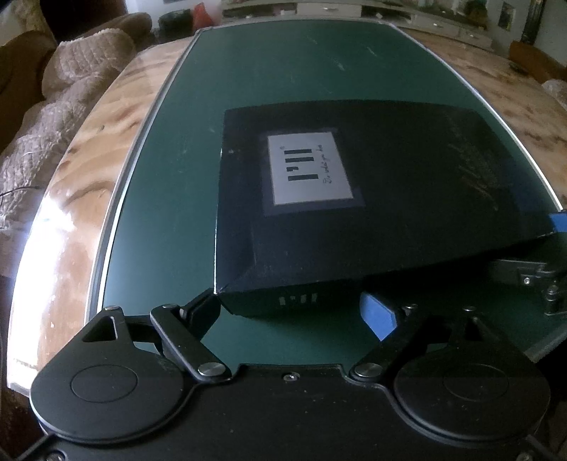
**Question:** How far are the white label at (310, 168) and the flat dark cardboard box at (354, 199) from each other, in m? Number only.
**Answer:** 0.035

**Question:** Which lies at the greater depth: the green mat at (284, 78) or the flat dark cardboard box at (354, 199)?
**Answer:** green mat

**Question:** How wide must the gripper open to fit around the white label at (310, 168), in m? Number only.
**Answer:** 0.047

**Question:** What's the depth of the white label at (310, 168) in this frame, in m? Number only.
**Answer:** 0.165

